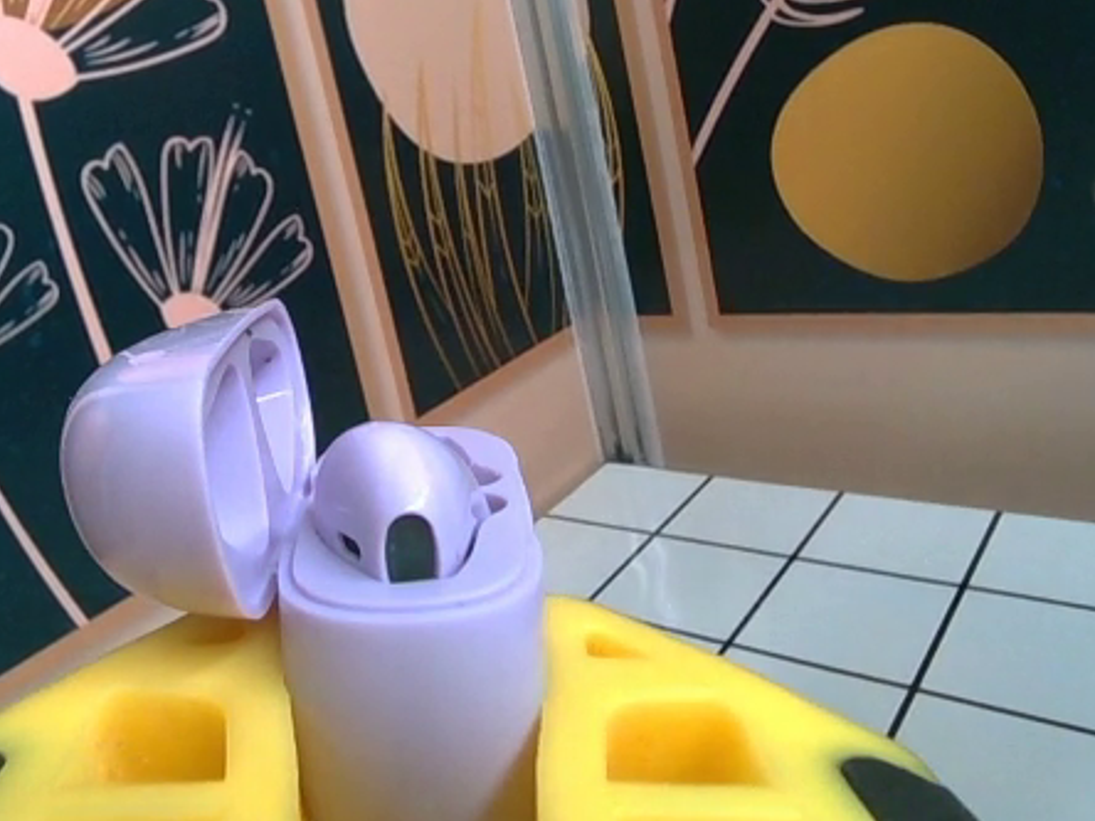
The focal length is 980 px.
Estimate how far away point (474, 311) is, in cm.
76.5
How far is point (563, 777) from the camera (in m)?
0.062
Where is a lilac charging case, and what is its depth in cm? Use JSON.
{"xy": [418, 676], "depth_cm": 6.7}
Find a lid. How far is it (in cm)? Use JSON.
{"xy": [193, 435], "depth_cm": 7.1}
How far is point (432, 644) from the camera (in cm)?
6.6
